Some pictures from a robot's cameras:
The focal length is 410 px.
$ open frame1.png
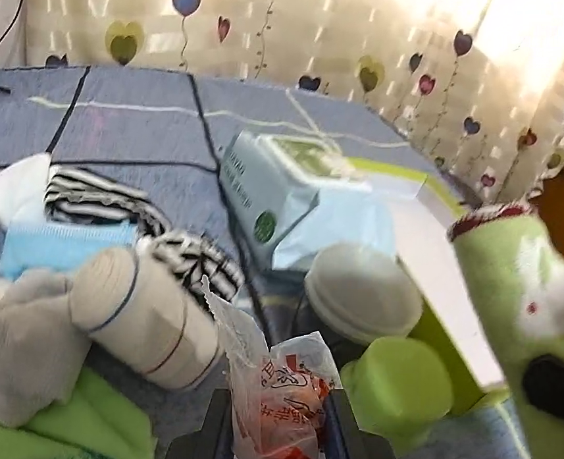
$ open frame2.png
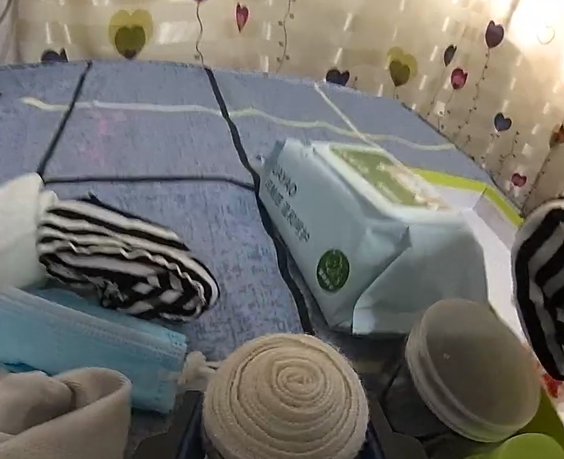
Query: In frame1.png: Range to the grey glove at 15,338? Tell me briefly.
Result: The grey glove at 15,338 sits 140 mm from the camera.
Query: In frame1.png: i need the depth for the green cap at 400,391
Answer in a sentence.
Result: Judging by eye, the green cap at 400,391 is 170 mm from the camera.
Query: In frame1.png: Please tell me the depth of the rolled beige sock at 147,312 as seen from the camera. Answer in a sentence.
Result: The rolled beige sock at 147,312 lies at roughly 158 mm from the camera.
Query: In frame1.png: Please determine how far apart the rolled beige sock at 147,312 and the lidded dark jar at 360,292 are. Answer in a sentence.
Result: The rolled beige sock at 147,312 and the lidded dark jar at 360,292 sit about 117 mm from each other.
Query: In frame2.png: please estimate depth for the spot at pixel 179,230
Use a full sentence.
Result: The distance between the camera and the spot at pixel 179,230 comes out to 254 mm.
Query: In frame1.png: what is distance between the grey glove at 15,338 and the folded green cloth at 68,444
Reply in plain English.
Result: Straight-line distance, the grey glove at 15,338 to the folded green cloth at 68,444: 54 mm.
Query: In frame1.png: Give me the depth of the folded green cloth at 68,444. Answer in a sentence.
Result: Seen from the camera, the folded green cloth at 68,444 lies at a depth of 146 mm.
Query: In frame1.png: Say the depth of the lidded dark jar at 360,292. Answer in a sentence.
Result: The distance between the camera and the lidded dark jar at 360,292 comes out to 220 mm.
